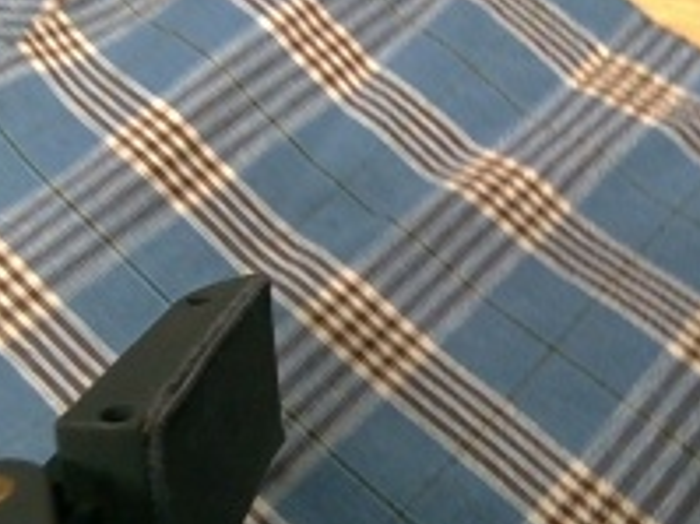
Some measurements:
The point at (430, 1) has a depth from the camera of 14.5 centimeters.
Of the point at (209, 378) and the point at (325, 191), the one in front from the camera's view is the point at (209, 378).
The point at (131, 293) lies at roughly 12.3 centimeters from the camera.
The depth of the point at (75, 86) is 14.1 centimeters.
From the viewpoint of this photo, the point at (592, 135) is 13.0 centimeters away.
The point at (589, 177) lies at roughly 12.6 centimeters from the camera.
